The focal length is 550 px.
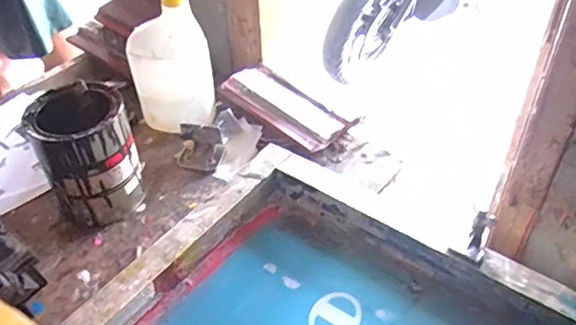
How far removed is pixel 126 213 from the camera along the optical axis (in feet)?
2.27

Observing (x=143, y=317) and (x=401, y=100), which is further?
(x=401, y=100)

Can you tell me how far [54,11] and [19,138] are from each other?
42.8 centimetres

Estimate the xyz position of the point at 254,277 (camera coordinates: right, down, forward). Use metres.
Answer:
(-0.038, 0.129, 0.615)

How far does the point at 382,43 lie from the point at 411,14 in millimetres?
131

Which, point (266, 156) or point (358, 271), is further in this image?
point (266, 156)

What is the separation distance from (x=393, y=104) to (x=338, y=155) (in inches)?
52.30

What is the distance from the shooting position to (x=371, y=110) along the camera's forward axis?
2019 mm

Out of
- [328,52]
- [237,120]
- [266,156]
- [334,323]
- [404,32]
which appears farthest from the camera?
[404,32]

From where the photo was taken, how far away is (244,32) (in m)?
0.82

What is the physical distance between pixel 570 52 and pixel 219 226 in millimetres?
414

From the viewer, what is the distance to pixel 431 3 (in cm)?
183.1

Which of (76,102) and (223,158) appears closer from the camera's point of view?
(76,102)

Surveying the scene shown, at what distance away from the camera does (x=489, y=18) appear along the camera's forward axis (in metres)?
1.97

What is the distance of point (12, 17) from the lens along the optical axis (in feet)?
3.67

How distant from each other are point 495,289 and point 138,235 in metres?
0.41

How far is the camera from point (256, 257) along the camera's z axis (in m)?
0.63

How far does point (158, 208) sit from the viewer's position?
2.308 feet

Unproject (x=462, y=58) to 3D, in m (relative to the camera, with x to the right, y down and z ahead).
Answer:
(0.629, -0.375, 1.983)

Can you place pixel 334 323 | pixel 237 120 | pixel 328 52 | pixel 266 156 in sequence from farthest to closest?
pixel 328 52 → pixel 237 120 → pixel 266 156 → pixel 334 323

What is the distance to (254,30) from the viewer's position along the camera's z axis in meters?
0.82

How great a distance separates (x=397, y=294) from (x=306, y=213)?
0.15 metres

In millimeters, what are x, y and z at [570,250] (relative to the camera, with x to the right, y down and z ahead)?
(342, 107, 666)
